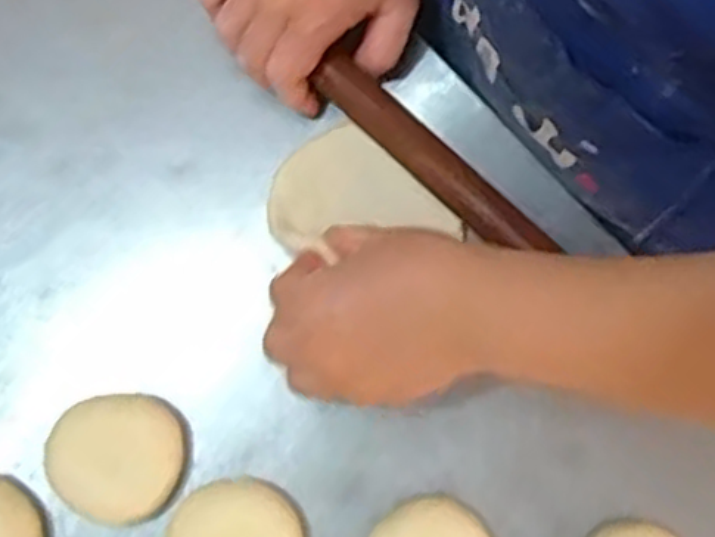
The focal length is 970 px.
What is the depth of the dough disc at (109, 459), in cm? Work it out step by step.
Endpoints: (43, 457), (190, 457)
Real span: about 7.5 cm
Span in pixels = 190 - 43 = 147 px
Distance = focal length * real span / span in pixels = 970 * 7.5 / 147 = 49.5 cm
